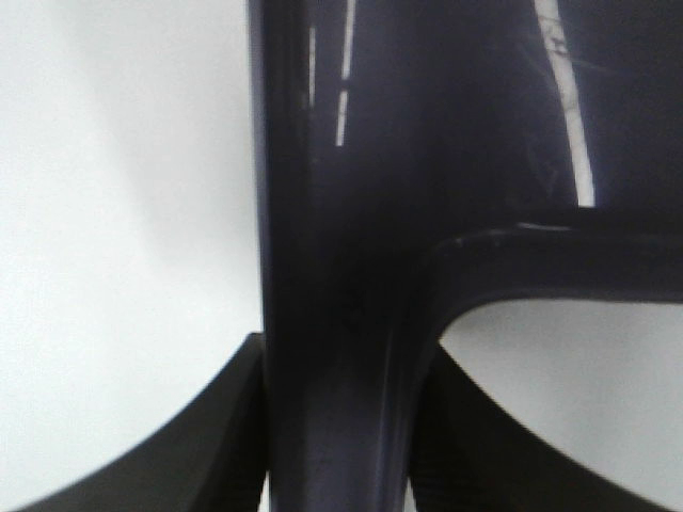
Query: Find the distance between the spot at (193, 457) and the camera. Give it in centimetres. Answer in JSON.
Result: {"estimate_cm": 7.1}
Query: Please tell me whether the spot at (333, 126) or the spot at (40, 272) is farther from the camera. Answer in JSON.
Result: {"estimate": "spot at (40, 272)"}
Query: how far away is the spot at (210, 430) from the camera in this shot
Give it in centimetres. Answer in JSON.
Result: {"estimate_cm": 7.8}
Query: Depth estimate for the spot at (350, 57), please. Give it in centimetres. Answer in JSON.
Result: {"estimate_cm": 10.5}
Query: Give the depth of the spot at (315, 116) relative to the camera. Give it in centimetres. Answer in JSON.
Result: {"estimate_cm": 11.0}
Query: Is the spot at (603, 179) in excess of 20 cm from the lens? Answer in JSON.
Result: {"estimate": false}
